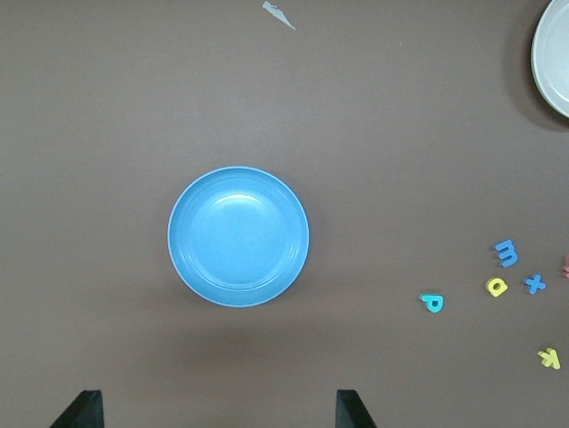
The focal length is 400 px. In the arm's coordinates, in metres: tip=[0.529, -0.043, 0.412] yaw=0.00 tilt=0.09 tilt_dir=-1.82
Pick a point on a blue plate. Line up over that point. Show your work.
Blue plate: at (239, 225)
Spot straight below the gripper: (244, 243)
Offset right in the image: about -0.008 m
Offset up in the image: about 0.027 m
Image right, in the arm's axes = (cos(yaw), sin(yaw)) = (cos(0.00), sin(0.00)) = (1.000, 0.000)
Image up, in the arm's axes = (-sin(yaw), cos(yaw)) = (0.000, 1.000)
Move = offset right * image right + offset up * image up = -0.008 * (1.000, 0.000) + 0.027 * (0.000, 1.000) = (-0.008, 0.027) m
Target = tip + move = (0.529, -0.043) + (-0.008, 0.027) = (0.521, -0.016) m
Distance to move = sqrt((-0.008)^2 + 0.027^2) = 0.028 m
Already lined up (within 0.02 m)? 0.028 >= 0.02, so no
